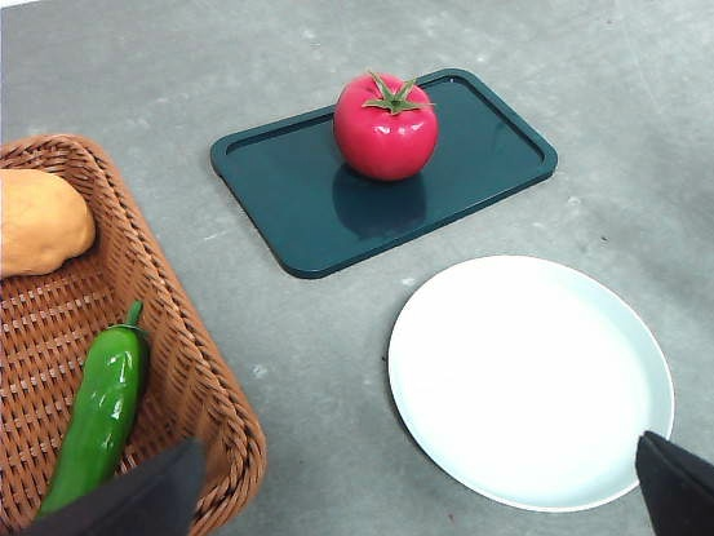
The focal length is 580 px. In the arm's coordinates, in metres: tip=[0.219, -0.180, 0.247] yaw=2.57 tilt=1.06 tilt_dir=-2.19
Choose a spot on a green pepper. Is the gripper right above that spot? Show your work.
Green pepper: at (102, 407)
Where the gripper would land: below the image
Error right in the image: about -0.157 m
Error up in the image: about 0.105 m
Image right, in the arm's axes = (cos(yaw), sin(yaw)) = (cos(2.57), sin(2.57)) = (-0.841, 0.541)
Image up, in the arm's axes = (-sin(yaw), cos(yaw)) = (-0.541, -0.841)
Move = error right * image right + error up * image up = -0.157 * (-0.841, 0.541) + 0.105 * (-0.541, -0.841) = (0.075, -0.173) m
Target = tip + move = (0.219, -0.180) + (0.075, -0.173) = (0.294, -0.353) m
Length of the move = sqrt(0.075^2 + (-0.173)^2) = 0.189 m
Lined up (within 0.02 m)? 0.189 >= 0.02, so no
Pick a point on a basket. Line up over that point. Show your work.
Basket: at (195, 389)
Where the gripper would land: below the image
Error right in the image: about -0.108 m
Error up in the image: about 0.110 m
Image right, in the arm's axes = (cos(yaw), sin(yaw)) = (cos(2.57), sin(2.57)) = (-0.841, 0.541)
Image up, in the arm's axes = (-sin(yaw), cos(yaw)) = (-0.541, -0.841)
Move = error right * image right + error up * image up = -0.108 * (-0.841, 0.541) + 0.110 * (-0.541, -0.841) = (0.031, -0.151) m
Target = tip + move = (0.219, -0.180) + (0.031, -0.151) = (0.250, -0.331) m
Length of the move = sqrt(0.031^2 + (-0.151)^2) = 0.154 m
Lined up to begin with (within 0.02 m)? 0.154 >= 0.02, so no
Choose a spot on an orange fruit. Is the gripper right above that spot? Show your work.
Orange fruit: at (39, 224)
Where the gripper would land: below the image
Error right in the image: about -0.217 m
Error up in the image: about 0.209 m
Image right, in the arm's axes = (cos(yaw), sin(yaw)) = (cos(2.57), sin(2.57)) = (-0.841, 0.541)
Image up, in the arm's axes = (-sin(yaw), cos(yaw)) = (-0.541, -0.841)
Move = error right * image right + error up * image up = -0.217 * (-0.841, 0.541) + 0.209 * (-0.541, -0.841) = (0.069, -0.293) m
Target = tip + move = (0.219, -0.180) + (0.069, -0.293) = (0.288, -0.473) m
Length of the move = sqrt(0.069^2 + (-0.293)^2) = 0.301 m
Lined up (within 0.02 m)? 0.301 >= 0.02, so no
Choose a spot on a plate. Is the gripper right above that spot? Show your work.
Plate: at (530, 375)
Where the gripper would land: below the image
Error right in the image: about 0.088 m
Error up in the image: about 0.163 m
Image right, in the arm's axes = (cos(yaw), sin(yaw)) = (cos(2.57), sin(2.57)) = (-0.841, 0.541)
Image up, in the arm's axes = (-sin(yaw), cos(yaw)) = (-0.541, -0.841)
Move = error right * image right + error up * image up = 0.088 * (-0.841, 0.541) + 0.163 * (-0.541, -0.841) = (-0.162, -0.089) m
Target = tip + move = (0.219, -0.180) + (-0.162, -0.089) = (0.057, -0.269) m
Length of the move = sqrt((-0.162)^2 + (-0.089)^2) = 0.185 m
Lined up (within 0.02 m)? 0.185 >= 0.02, so no
